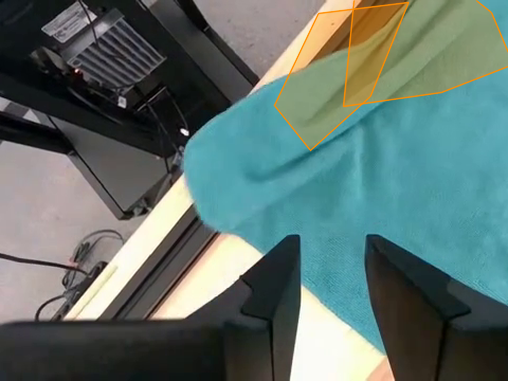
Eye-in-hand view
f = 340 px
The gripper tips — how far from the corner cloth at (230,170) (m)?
About 0.125 meters straight-line.
